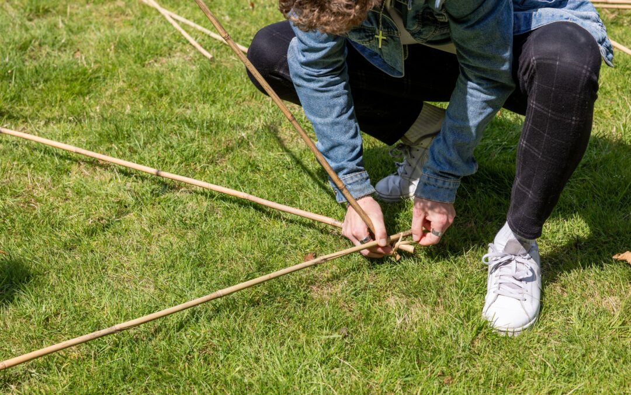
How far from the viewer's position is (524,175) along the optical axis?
1585 millimetres

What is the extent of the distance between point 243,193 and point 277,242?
21 centimetres

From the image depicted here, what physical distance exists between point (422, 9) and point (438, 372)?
957mm

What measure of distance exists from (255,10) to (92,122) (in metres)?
1.31

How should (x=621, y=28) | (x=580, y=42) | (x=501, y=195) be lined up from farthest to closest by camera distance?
(x=621, y=28), (x=501, y=195), (x=580, y=42)

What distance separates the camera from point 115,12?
346 centimetres

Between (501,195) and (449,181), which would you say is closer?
(449,181)

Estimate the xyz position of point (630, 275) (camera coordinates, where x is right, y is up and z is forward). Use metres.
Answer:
(0.97, -0.24, 1.85)

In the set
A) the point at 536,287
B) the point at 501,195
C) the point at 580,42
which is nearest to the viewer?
the point at 580,42

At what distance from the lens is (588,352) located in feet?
5.37

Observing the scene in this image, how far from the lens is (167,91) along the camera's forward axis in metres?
2.83

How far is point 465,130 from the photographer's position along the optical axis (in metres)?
1.63

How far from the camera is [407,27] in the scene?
63.3 inches

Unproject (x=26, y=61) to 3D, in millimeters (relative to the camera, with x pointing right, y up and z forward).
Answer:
(-1458, 684, 3029)

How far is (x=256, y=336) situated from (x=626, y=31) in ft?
8.62

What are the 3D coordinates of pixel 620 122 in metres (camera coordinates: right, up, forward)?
(1.27, 0.31, 2.50)

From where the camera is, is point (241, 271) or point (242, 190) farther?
point (242, 190)

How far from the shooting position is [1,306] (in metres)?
1.86

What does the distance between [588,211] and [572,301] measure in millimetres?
449

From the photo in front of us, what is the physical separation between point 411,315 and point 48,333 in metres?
1.08

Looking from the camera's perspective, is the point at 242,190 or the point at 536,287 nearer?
the point at 536,287

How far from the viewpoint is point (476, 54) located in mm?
1491

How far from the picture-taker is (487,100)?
1.58 metres
